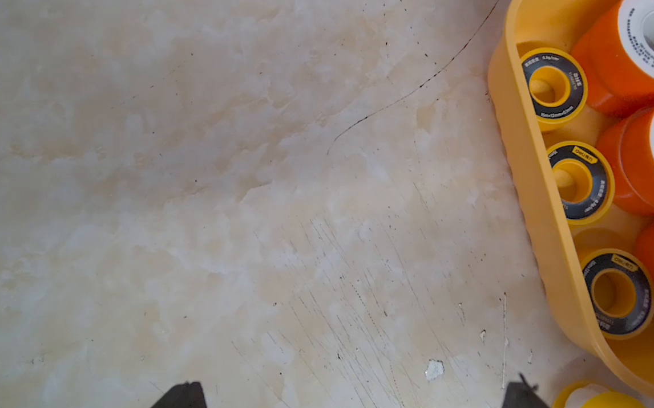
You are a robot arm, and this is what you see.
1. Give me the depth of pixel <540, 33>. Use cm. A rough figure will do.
Approx. 28 centimetres
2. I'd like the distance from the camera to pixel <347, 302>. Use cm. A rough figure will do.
Approx. 26 centimetres
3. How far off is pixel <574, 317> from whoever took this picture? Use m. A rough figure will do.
Approx. 0.21 metres
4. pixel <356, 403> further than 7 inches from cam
Yes
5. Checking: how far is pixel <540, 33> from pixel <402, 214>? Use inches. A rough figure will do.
Approx. 6 inches
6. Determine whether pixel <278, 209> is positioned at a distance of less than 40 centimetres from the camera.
Yes
